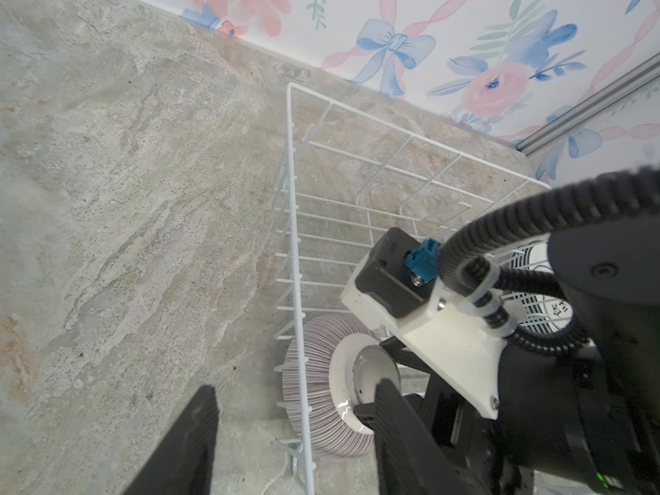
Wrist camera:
tool tip to the dish rack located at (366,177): 0.41 metres.
